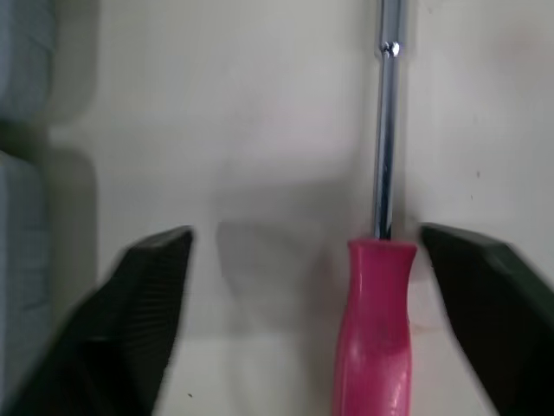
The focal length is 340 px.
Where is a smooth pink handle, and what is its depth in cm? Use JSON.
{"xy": [374, 350], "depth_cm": 8.8}
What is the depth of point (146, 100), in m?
0.11
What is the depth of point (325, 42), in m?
0.10
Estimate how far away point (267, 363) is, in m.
0.11
